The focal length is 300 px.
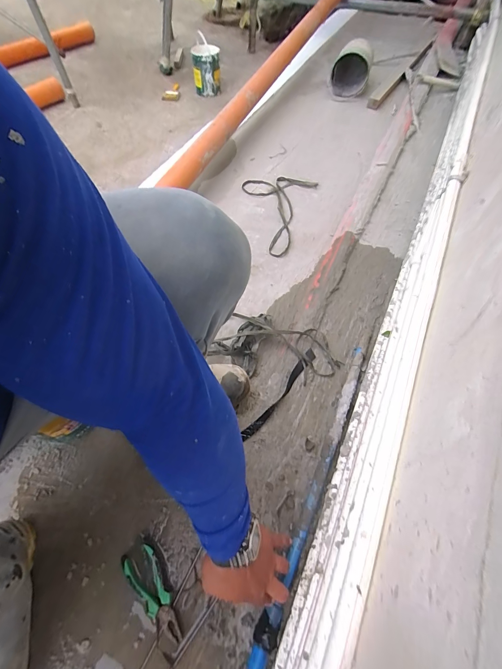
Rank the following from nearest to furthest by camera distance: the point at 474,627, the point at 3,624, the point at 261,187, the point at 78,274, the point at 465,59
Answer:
the point at 78,274, the point at 474,627, the point at 3,624, the point at 261,187, the point at 465,59

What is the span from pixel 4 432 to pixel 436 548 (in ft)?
1.319

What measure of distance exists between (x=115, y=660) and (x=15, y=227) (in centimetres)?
69.4

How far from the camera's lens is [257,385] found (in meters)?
0.737

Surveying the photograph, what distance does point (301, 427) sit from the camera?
69.0 cm

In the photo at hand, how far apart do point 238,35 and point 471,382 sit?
279.0cm

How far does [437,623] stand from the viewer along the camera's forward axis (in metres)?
0.238

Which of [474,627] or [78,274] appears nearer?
[78,274]

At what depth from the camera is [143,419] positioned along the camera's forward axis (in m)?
0.237

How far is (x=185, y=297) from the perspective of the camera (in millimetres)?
310

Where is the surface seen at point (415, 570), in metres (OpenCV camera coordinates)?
(0.147, 0.211, 0.286)

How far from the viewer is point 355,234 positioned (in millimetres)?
966

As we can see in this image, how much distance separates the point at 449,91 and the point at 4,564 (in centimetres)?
236.0

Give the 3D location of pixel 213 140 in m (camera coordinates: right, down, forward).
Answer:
(-0.136, -0.703, 1.064)

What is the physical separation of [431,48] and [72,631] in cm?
277.3

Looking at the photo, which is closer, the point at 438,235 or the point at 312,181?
the point at 438,235

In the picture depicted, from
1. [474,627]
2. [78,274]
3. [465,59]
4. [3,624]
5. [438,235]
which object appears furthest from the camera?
[465,59]

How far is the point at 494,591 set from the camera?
20.0 cm

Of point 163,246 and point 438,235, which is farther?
point 438,235

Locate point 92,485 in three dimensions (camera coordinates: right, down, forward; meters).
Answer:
(-0.329, 0.310, 0.630)

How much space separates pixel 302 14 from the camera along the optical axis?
6.037 feet

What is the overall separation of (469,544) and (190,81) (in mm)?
2361

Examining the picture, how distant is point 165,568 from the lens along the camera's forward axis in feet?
1.838
